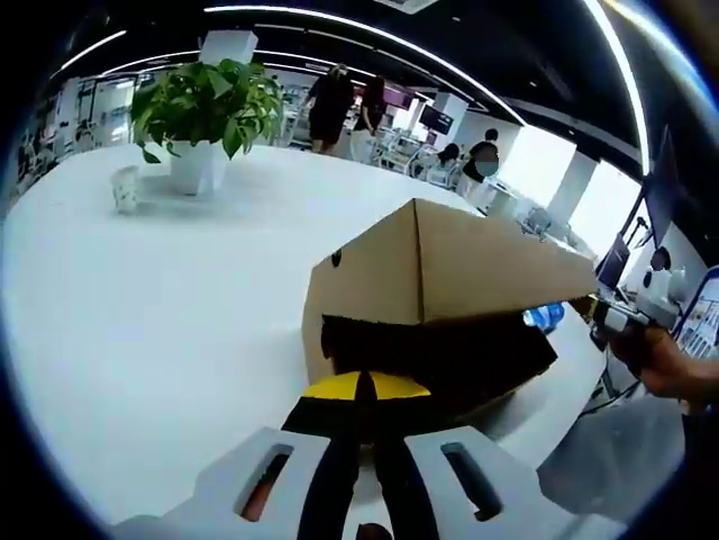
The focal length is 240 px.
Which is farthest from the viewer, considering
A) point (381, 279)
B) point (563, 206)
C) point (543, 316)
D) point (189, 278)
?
point (563, 206)

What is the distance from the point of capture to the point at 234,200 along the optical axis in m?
0.433

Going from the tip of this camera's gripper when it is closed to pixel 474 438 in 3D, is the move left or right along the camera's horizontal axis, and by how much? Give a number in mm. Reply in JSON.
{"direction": "right", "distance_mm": 35}

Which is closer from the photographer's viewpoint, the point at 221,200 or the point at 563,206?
the point at 221,200

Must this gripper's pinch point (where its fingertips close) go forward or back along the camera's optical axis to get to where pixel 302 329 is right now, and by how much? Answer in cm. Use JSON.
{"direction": "forward", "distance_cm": 11.8}

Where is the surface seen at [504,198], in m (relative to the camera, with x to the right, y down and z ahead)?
(2.834, -1.449, 4.184)

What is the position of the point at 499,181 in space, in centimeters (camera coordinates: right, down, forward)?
(309.5, -204.8, 472.3)

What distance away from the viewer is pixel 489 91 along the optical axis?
12.538 feet

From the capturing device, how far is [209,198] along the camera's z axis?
408mm

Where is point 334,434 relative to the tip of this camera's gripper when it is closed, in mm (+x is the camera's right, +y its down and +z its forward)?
(-8, 2, -63)

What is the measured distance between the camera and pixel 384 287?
0.090 m

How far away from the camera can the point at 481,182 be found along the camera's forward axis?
11.272 ft

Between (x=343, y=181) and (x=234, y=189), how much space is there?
1.189 feet

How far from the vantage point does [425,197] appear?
926mm

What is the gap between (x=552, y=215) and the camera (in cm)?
366.5

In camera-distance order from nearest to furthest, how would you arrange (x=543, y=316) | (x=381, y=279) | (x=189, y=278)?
(x=381, y=279) → (x=189, y=278) → (x=543, y=316)

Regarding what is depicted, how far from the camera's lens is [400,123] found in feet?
14.330

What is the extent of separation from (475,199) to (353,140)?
256.3 centimetres

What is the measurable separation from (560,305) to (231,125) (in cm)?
77.6

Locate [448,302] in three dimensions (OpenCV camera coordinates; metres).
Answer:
(0.026, 0.011, 0.074)

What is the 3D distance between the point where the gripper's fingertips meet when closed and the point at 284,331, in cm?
15.8

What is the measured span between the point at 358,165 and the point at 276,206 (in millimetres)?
639

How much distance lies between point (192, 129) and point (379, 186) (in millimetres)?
644

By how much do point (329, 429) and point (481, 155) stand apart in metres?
3.903

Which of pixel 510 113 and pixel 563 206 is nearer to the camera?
pixel 563 206

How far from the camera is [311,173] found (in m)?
0.708

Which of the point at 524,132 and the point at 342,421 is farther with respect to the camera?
the point at 524,132
